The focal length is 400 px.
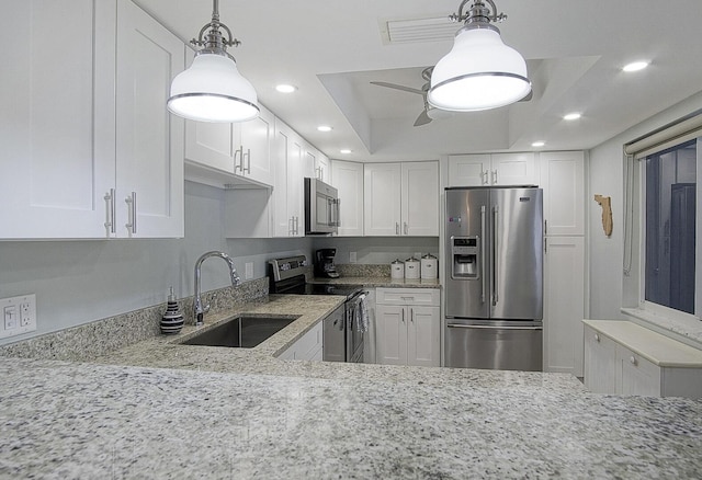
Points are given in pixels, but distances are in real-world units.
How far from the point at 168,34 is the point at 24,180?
870mm

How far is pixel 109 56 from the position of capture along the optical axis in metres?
1.24

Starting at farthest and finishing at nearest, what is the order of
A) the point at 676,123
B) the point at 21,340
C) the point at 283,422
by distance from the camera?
the point at 676,123, the point at 21,340, the point at 283,422

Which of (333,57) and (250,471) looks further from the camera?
(333,57)

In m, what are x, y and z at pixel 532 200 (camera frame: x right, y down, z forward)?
(1.63, -0.36, 3.61)

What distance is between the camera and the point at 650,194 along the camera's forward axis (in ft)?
9.79

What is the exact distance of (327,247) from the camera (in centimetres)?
481

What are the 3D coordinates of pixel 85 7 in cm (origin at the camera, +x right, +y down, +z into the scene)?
(-77, -67, 116)

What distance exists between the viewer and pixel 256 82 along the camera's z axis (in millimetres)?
2125

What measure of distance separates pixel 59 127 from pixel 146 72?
18.1 inches

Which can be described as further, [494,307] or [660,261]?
[494,307]

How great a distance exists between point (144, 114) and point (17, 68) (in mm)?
462

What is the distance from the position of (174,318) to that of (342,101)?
5.63 feet

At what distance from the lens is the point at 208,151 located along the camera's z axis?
1857 millimetres

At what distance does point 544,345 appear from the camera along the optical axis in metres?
3.83

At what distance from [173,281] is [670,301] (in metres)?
3.19

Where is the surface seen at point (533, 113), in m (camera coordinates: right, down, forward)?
(1.32, -0.92, 2.90)

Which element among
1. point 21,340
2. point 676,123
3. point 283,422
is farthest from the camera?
point 676,123

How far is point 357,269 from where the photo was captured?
4.71m

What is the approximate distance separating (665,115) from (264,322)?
289cm

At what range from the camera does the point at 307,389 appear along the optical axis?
2.39 ft

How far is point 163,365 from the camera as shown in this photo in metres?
1.46

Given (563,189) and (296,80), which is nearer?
(296,80)
